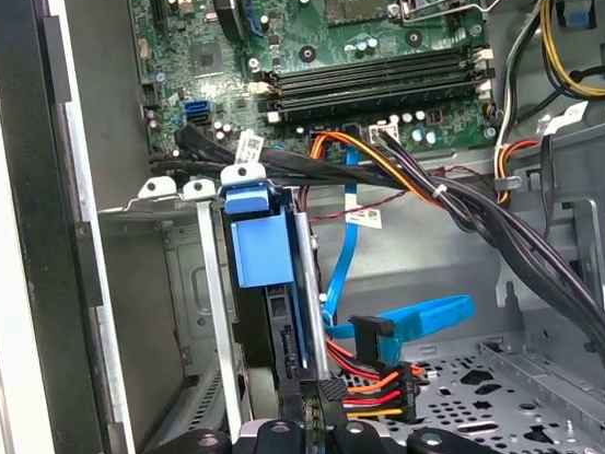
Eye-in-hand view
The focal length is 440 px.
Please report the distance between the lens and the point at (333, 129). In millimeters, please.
301 mm
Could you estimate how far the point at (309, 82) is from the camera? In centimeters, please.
30.0 cm
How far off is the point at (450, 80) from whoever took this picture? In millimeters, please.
301 mm
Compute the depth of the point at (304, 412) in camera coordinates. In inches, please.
5.0 in
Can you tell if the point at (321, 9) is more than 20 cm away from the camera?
yes
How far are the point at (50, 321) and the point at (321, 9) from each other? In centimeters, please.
26.4 cm
